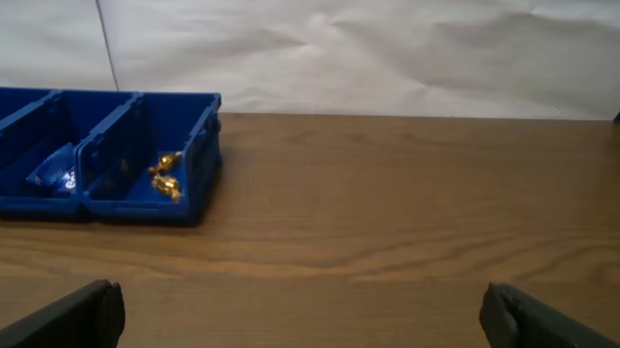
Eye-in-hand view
Okay, the spot at column 455, row 46 versus the spot at column 216, row 98: which one's closer to the camera? Tell me briefly.
Answer: The spot at column 216, row 98, I think.
What is the depth value of the spot at column 343, row 135? Tell me briefly.
Answer: Approximately 22.1 inches.
distance camera the spot at column 13, row 334
Tell me briefly.
Answer: I'd say 2.7 inches.
I'm trying to figure out if the spot at column 241, row 313 or the spot at column 529, row 47 is closer to the camera. Which? Tell me briefly.
Answer: The spot at column 241, row 313.
Would the spot at column 292, row 136 be more than 50 inches from the camera in this shot? Return a boolean.
Answer: False
From the spot at column 455, row 46, how far is the spot at column 216, row 98? Tell me briefly.
Answer: Just about 13.9 inches.
